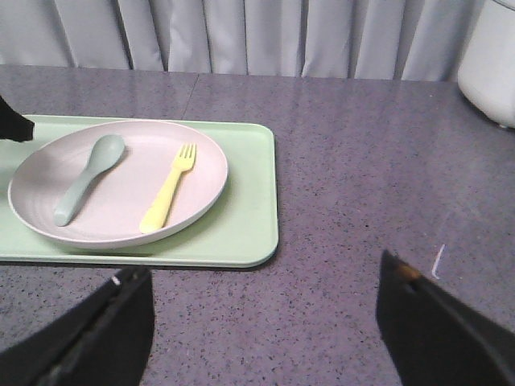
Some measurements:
Query: What is the remaining forward travel for the fingers to reach the cream-white plate at pixel <121, 196>? Give it in cm. Just the number.
Result: 31.1
Query: Do we move right or left to line up with the teal spoon at pixel <108, 149>?
Result: left
Query: The tray at pixel <236, 235>: nearer than 19 centimeters to the end effector's fingertips?
Result: no
Query: How much reach is still needed along the approach axis to get level with the fork at pixel <154, 219>? Give it in cm. Just the number.
Result: 27.6
Query: You're trying to reach the fork at pixel <154, 219>. Move left or right?
Result: left
Query: Quick one: depth of the teal spoon at pixel <108, 149>? Give it in cm. Just the number.
Result: 50.8
Query: The cream-white plate at pixel <121, 196> on the left side of the tool?
Result: yes
